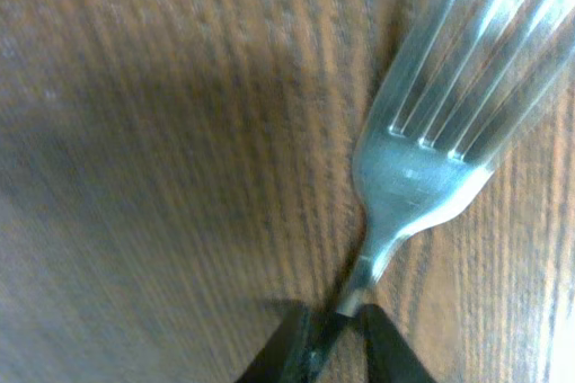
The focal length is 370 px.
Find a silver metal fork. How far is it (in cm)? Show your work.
Pixel: (445, 123)
Endpoints: (391, 65), (501, 158)
Size in pixels = sqrt((501 - 391)^2 + (158 - 65)^2) = 144 px
Real size ≈ 2.8 cm
Depth = focal length * real size / size in pixels = 370 * 2.8 / 144 = 7.2 cm
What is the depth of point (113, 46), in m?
0.07
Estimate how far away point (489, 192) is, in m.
0.08
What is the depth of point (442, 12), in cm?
6.3
